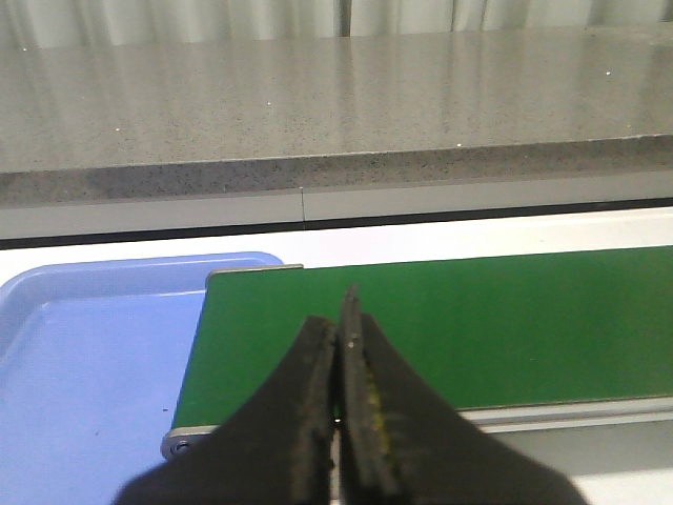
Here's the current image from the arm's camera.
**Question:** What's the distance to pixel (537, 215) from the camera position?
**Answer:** 61.6cm.

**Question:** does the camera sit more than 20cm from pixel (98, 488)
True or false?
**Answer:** True.

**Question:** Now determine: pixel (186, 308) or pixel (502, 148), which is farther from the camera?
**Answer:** Pixel (502, 148).

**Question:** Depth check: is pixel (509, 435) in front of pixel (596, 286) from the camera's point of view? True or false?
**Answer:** True.

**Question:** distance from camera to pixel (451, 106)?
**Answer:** 68.2cm.

